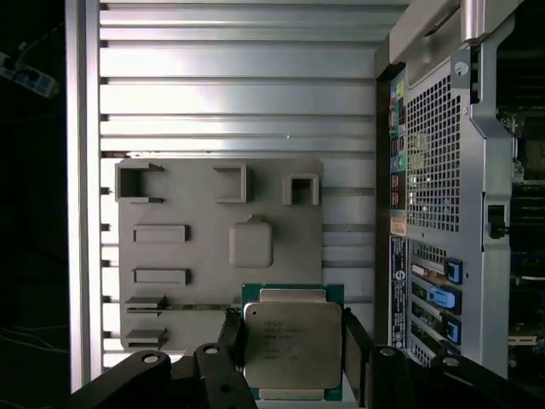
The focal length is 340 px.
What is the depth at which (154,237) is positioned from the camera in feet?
1.145

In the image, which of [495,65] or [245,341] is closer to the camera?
[245,341]

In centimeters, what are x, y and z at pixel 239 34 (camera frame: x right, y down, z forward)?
(-3.3, -19.0, 36.1)

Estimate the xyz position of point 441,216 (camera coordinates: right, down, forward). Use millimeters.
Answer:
(126, 4, 248)

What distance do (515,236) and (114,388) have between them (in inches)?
15.64

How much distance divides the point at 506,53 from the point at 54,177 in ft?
4.278

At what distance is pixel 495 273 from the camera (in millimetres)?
199

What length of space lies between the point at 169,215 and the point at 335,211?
0.586 feet

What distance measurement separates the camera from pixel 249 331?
14.6 cm

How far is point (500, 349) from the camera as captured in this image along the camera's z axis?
0.201 meters

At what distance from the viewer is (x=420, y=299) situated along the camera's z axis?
325 mm

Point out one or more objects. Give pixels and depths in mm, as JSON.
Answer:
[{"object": "computer case", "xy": [443, 196], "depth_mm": 245}, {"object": "cpu", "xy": [291, 343], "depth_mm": 146}, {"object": "grey fixture plate", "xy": [188, 256], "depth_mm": 362}]

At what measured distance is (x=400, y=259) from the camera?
35.1 centimetres

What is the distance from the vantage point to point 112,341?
372 mm

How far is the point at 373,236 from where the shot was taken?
0.367 meters

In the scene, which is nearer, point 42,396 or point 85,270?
point 85,270

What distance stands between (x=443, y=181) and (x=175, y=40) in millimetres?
304

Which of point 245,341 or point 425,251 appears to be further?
point 425,251
